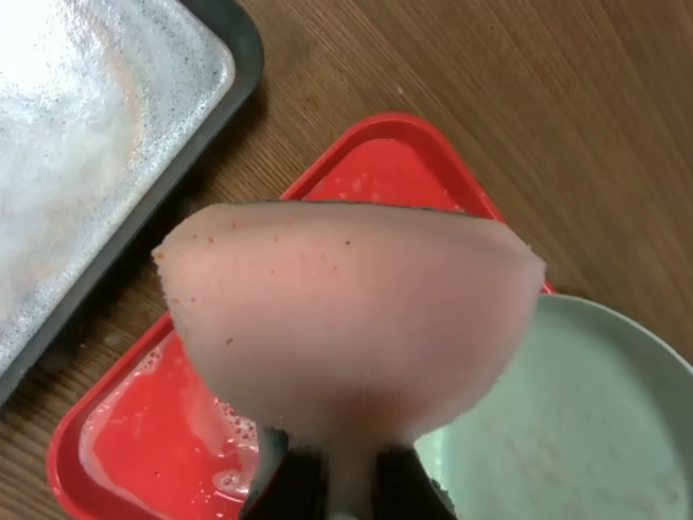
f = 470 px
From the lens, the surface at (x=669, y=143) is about 37.6 centimeters away.
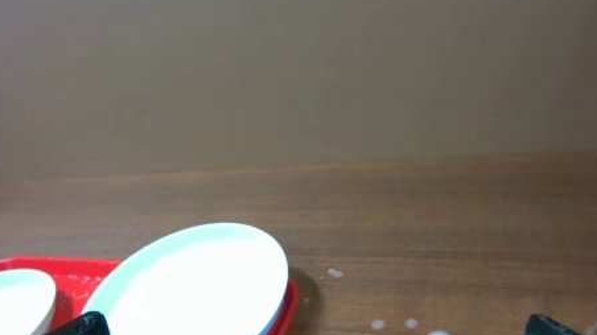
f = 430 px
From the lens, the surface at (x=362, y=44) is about 55.9 centimeters away.
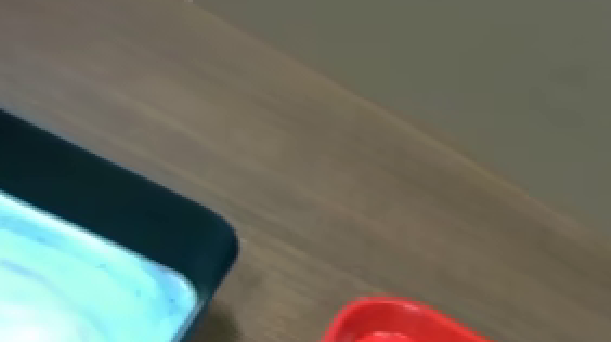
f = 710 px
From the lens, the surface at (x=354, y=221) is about 45.5 centimeters away.
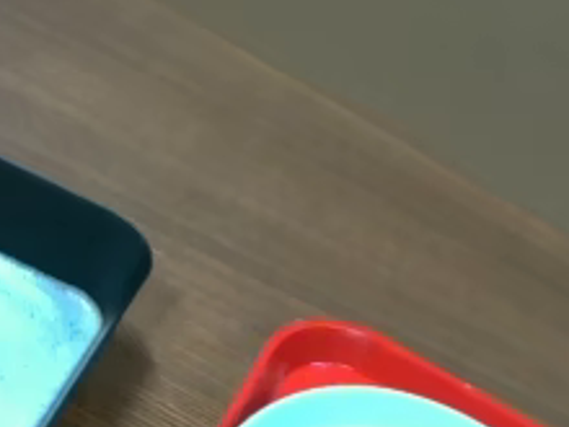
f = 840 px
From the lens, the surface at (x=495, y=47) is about 56.8 centimeters away.
